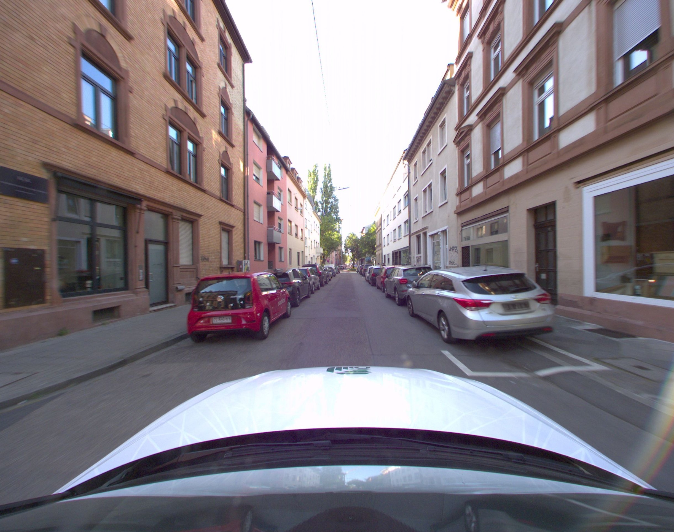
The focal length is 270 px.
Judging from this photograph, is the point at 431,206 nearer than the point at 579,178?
No

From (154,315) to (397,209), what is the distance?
88.8ft

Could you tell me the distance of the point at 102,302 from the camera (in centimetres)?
690

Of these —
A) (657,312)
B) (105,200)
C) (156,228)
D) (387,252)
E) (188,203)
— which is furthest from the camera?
(387,252)

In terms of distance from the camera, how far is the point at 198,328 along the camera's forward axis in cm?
559

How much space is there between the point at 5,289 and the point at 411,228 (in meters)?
22.7

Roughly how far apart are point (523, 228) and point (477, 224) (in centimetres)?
321

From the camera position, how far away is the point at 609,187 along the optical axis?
556 centimetres

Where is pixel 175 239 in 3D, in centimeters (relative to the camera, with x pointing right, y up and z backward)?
(-595, 95, -1002)

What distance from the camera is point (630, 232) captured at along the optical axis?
6.07 meters

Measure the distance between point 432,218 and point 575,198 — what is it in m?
11.3

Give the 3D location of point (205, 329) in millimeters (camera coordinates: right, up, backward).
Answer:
(-2699, -1289, -5593)

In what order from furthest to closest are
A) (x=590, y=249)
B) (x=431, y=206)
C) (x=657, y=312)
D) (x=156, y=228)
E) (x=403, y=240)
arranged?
(x=403, y=240)
(x=431, y=206)
(x=156, y=228)
(x=590, y=249)
(x=657, y=312)

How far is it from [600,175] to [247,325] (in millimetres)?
8344

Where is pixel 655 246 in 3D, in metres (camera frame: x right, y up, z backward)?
(7.50, 0.45, -6.08)

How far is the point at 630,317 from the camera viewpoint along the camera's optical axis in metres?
5.14

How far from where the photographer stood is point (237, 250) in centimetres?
1558

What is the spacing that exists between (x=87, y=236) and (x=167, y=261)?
7.25 ft

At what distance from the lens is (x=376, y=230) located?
5373cm

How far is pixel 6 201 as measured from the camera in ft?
16.6

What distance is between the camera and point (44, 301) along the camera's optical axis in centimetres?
574

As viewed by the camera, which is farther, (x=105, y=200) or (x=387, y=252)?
(x=387, y=252)

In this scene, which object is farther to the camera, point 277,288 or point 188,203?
point 188,203
